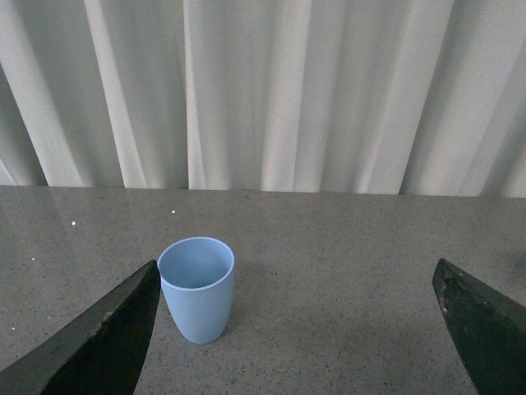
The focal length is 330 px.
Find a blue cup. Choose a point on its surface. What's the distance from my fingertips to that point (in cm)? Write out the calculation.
Where the fingertips would meet: at (291, 271), depth ≈ 10.2 cm
Blue cup: at (196, 265), depth ≈ 39.1 cm
Ahead = object depth − fingertip depth = 39.1 − 10.2 = 28.9 cm
Right of the fingertips ≈ -8.8 cm
Down from the fingertips ≈ 5.4 cm
Total distance = √(ahead² + right² + down²) = √(28.9² + (-8.8)² + 5.4²) = 30.7 cm
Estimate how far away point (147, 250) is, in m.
0.513
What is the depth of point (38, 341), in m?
0.373
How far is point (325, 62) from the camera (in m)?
0.533
